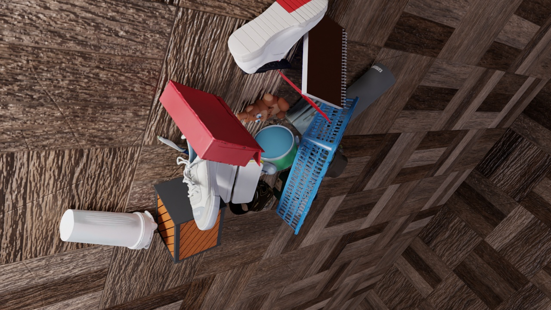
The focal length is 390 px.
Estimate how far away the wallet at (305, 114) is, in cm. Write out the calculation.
Opposite edges: (320, 101), (300, 133)
Real size parallel to the image plane ≈ 10.9 cm
Size in the image = √((320 - 300)² + (133 - 101)²) = 38 px
Distance = focal length × real size / size in the image = 390 × 10.9 / 38 = 111.9 cm
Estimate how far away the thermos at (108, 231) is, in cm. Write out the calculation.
Opposite edges: (59, 225), (156, 228)
Real size parallel to the image plane ≈ 24.0 cm
Size in the image = √((156 - 59)² + (228 - 225)²) = 97 px
Distance = focal length × real size / size in the image = 390 × 24.0 / 97 = 96.5 cm
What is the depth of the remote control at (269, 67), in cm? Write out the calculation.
Opposite edges: (253, 73), (291, 66)
Real size parallel to the image plane ≈ 9.2 cm
Size in the image = √((291 - 253)² + (73 - 66)²) = 39 px
Distance = focal length × real size / size in the image = 390 × 9.2 / 39 = 92.0 cm
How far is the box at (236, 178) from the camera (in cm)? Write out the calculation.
Opposite edges: (216, 175), (260, 175)
Real size parallel to the image plane ≈ 12.1 cm
Size in the image = 260 - 216 = 44 px
Distance = focal length × real size / size in the image = 390 × 12.1 / 44 = 107.2 cm
